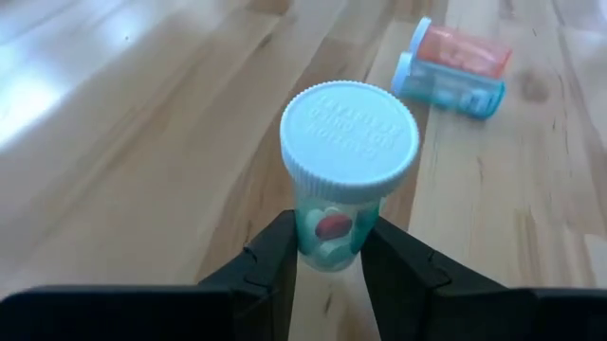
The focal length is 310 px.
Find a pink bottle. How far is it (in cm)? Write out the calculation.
Position in the image: (441, 45)
Edge pixels: (414, 35), (504, 67)
Span in the image = √((504 − 414)² + (67 − 35)²) = 96 px
True span ≈ 6.4 cm
Distance = focal length × true span ÷ span in the image = 310 × 6.4 ÷ 96 = 20.7 cm
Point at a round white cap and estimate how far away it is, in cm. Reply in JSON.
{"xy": [403, 67], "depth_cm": 18.5}
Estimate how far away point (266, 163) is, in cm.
16.5
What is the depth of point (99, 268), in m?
0.130
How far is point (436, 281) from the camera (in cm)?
6.1
